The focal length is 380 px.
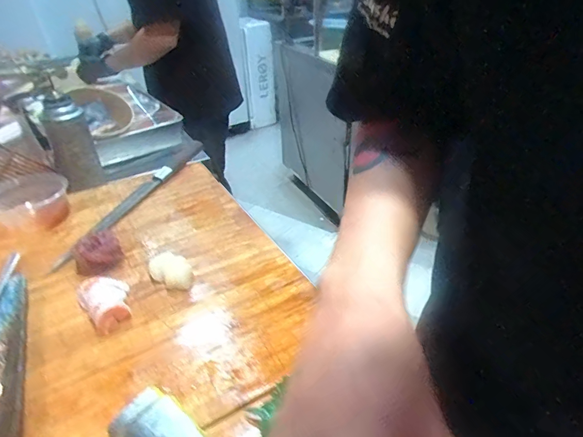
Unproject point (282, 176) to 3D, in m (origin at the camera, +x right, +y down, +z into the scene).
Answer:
(-0.047, -0.235, 2.147)

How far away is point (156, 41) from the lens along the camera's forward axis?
1.176 meters

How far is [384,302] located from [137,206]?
0.497m

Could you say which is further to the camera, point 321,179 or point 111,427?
point 321,179

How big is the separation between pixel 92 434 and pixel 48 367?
95 millimetres

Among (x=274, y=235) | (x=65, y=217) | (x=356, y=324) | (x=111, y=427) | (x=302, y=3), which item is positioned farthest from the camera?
(x=302, y=3)

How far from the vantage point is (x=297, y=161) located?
2127mm

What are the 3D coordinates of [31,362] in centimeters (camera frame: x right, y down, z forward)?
(-25.2, 14.0, 37.3)

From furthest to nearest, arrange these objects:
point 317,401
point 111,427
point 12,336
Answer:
1. point 12,336
2. point 111,427
3. point 317,401

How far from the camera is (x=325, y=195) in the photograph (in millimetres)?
2170

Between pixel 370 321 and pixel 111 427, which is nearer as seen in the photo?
pixel 370 321

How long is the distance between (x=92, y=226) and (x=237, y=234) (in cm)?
21.7

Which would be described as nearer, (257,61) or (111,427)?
(111,427)

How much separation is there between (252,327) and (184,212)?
0.253 metres

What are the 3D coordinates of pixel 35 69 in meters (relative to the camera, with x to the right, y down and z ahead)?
(-1.050, -0.612, 1.578)

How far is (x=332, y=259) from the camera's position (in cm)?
26.0

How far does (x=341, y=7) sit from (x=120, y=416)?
1.725 m

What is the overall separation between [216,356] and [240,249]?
0.555ft

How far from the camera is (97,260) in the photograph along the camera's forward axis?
0.468 meters

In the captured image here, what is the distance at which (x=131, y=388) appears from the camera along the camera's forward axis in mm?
346

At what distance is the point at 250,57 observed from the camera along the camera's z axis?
2570 mm

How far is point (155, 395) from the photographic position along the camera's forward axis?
1.067ft

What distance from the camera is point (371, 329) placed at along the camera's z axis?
0.629 ft
